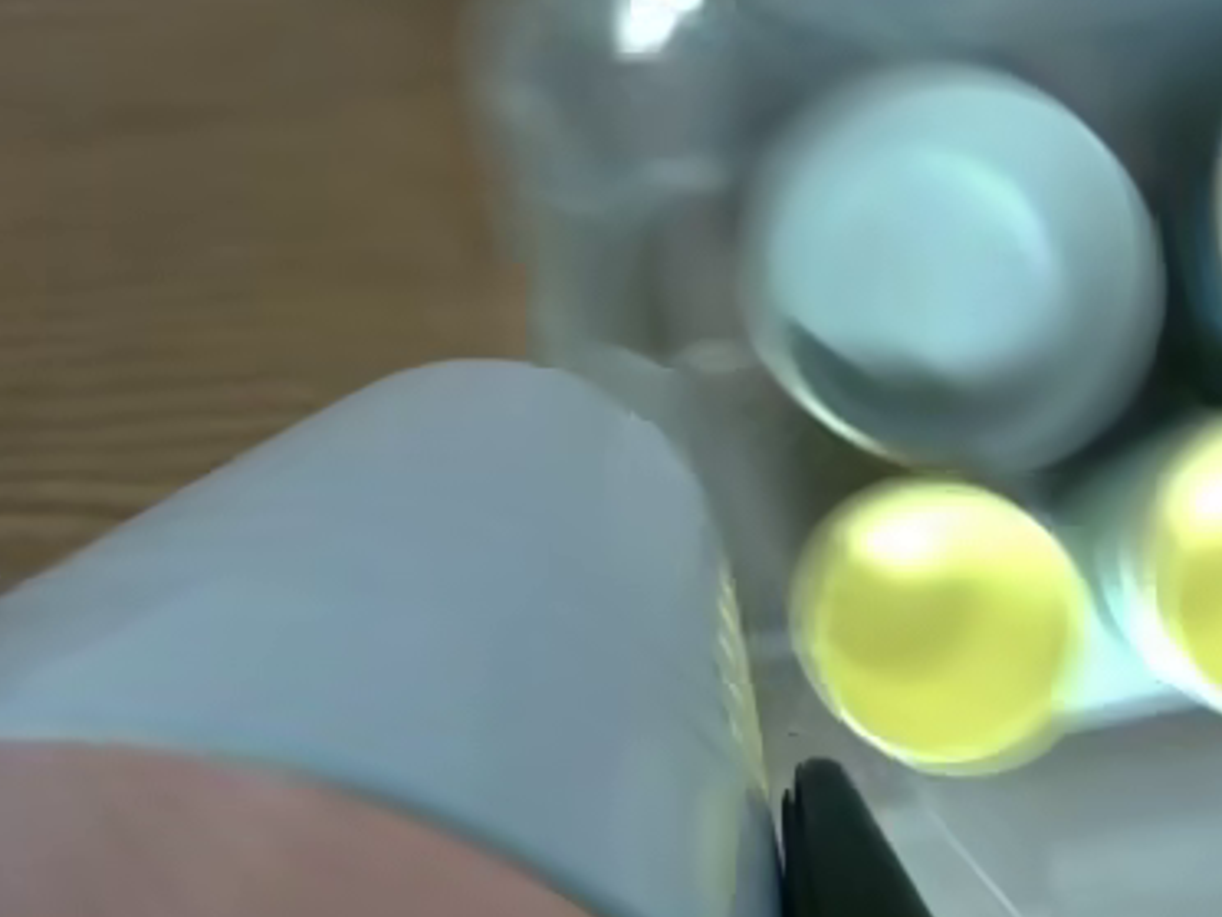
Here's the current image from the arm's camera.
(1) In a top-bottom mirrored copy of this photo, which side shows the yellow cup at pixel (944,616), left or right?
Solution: right
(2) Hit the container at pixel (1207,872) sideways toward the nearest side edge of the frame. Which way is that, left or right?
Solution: right
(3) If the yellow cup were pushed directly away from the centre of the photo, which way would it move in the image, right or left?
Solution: right
